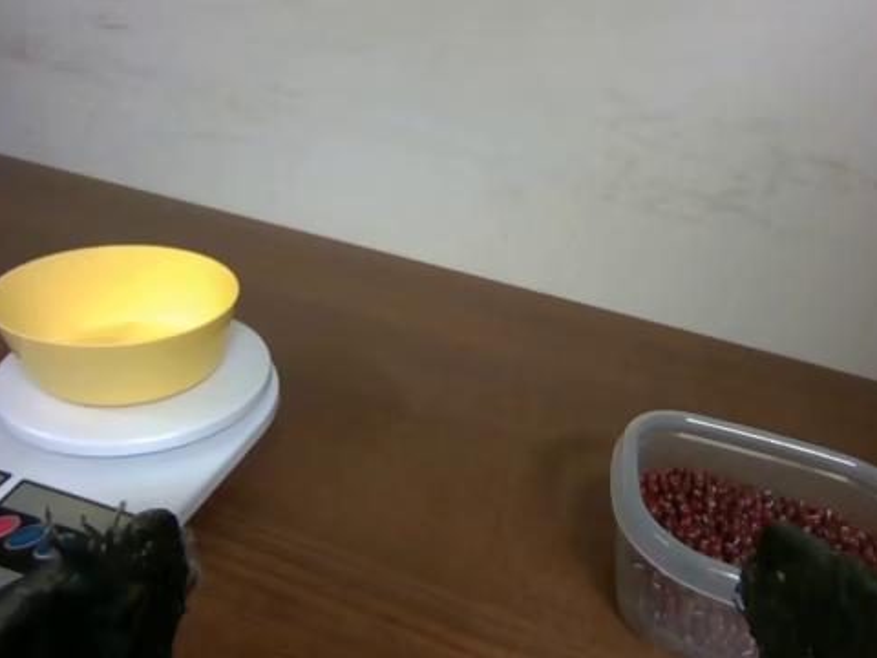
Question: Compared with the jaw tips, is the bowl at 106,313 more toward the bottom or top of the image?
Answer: Top.

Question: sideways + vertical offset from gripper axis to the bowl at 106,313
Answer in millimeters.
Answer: Left 229 mm and down 72 mm.

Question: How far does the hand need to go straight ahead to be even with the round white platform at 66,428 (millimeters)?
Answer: Around 171 mm.

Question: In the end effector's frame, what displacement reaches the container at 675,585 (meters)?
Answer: Right 0.084 m, down 0.129 m and forward 0.109 m.

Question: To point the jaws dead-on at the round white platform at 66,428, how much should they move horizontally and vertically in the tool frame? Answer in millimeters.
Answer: Left 203 mm and down 95 mm.

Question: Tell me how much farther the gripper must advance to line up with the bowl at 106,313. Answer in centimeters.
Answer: Around 26.2 cm.

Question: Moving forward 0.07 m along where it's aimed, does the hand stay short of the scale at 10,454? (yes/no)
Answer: Yes.

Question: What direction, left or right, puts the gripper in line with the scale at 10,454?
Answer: Left.

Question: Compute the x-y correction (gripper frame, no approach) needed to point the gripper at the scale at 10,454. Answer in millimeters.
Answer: Left 228 mm and down 104 mm.

